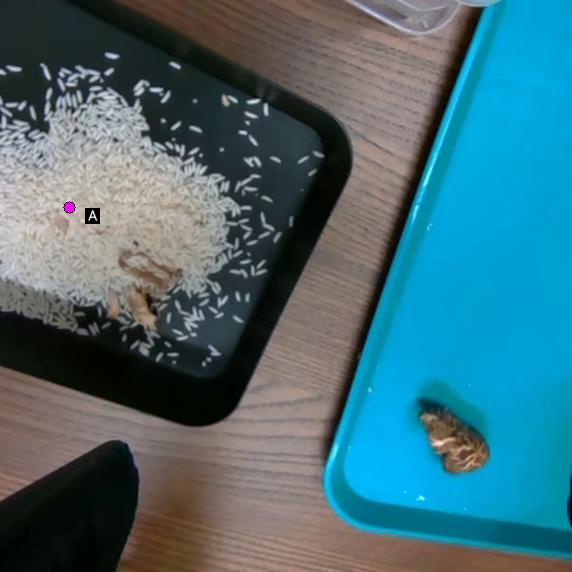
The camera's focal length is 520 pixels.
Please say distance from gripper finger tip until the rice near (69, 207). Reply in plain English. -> 24.5 centimetres in a straight line.
